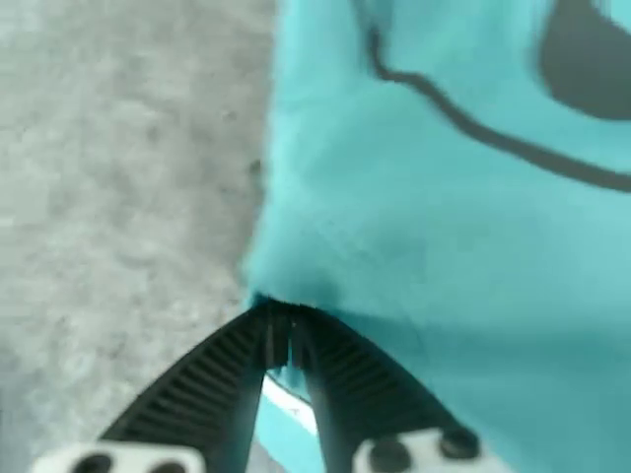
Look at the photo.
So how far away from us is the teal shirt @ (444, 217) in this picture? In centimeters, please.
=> The teal shirt @ (444, 217) sits about 11.8 cm away.
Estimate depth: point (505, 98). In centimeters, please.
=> About 10.9 cm.
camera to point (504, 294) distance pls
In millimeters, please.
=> It's roughly 118 mm from the lens.
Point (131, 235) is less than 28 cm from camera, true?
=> Yep.
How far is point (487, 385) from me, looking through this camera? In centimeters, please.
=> 12.3 cm, roughly.
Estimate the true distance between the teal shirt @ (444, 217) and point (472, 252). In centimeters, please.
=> The distance is about 1.2 cm.
